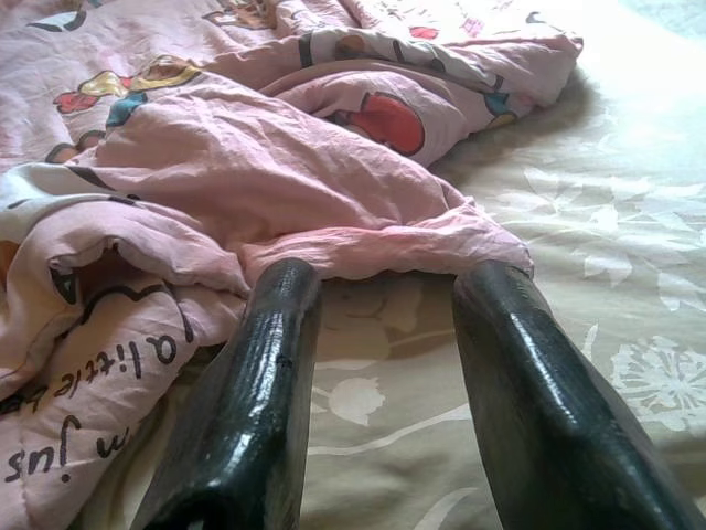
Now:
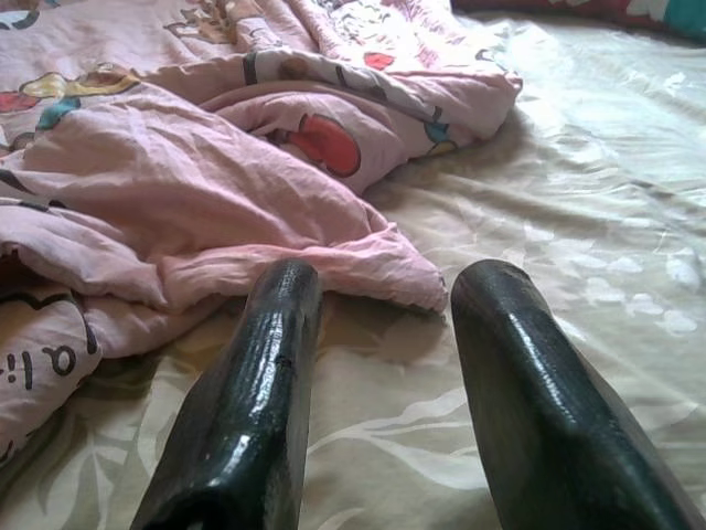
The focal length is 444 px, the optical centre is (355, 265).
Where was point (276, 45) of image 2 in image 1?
[320, 26]
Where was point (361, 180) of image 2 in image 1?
[426, 157]
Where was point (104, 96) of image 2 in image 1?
[168, 88]
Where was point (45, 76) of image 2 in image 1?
[100, 75]
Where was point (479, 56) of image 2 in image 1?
[530, 20]
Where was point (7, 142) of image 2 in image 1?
[73, 142]
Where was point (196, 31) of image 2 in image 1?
[235, 18]
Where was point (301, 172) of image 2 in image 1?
[372, 152]
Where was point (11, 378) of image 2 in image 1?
[122, 367]
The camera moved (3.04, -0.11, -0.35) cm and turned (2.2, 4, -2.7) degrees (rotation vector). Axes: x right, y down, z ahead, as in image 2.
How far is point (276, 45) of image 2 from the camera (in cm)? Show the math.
In image 1: (320, 26)
Lens distortion: small
Without the rotation = (320, 26) rotated by (-2.2, -4, 2.7) degrees = (300, 44)
Parallax in x = 300 - 276 = 24 px
Pixels from centre = 300 - 355 = -55 px
Depth = (focal length * move right - pixels from centre * move ahead) / parallax = (444 * 3.04 - (-55) * (-0.35)) / 24 = (1349.76 - 19.25) / 24 = 1330.51 / 24 = 55.4 cm
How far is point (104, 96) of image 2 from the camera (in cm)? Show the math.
In image 1: (168, 88)
Lens distortion: small
Without the rotation = (168, 88) rotated by (-2.2, -4, 2.7) degrees = (142, 93)
Parallax in x = 142 - 104 = 38 px
Pixels from centre = 142 - 355 = -213 px
Depth = (focal length * move right - pixels from centre * move ahead) / parallax = (444 * 3.04 - (-213) * (-0.35)) / 38 = (1349.76 - 74.55) / 38 = 1275.21 / 38 = 33.6 cm
